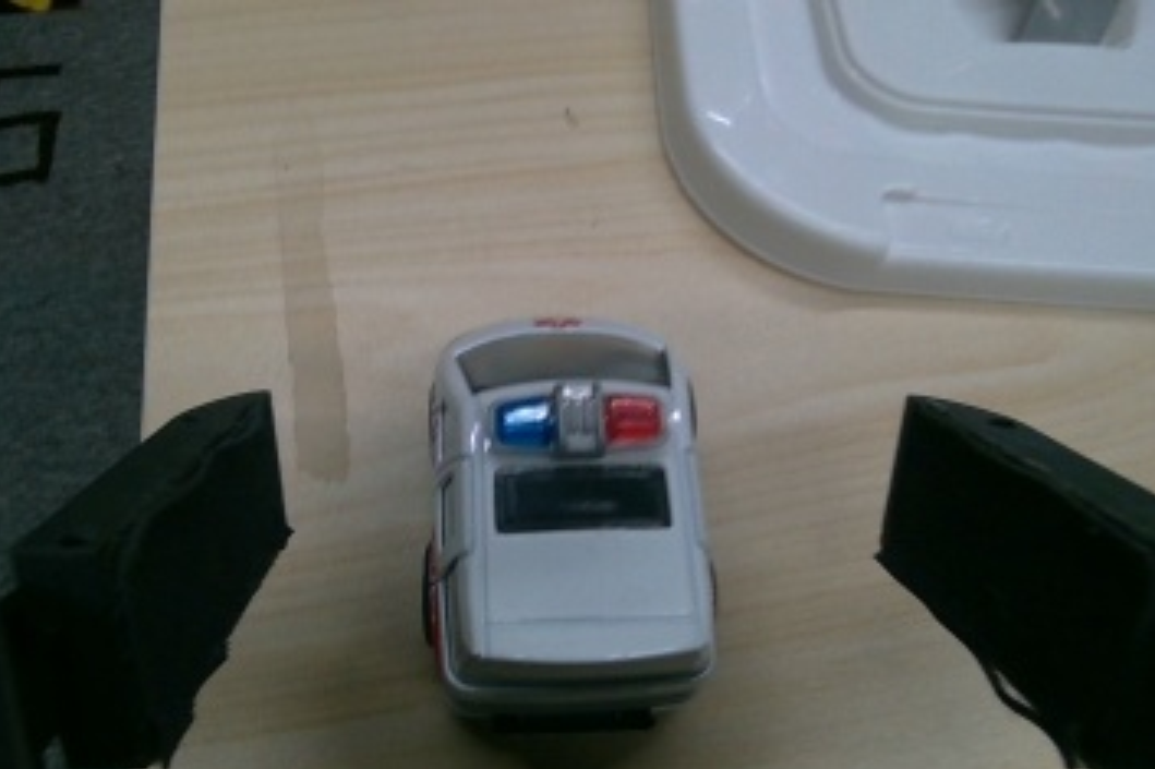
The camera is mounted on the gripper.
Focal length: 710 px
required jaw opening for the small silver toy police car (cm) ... 3.3
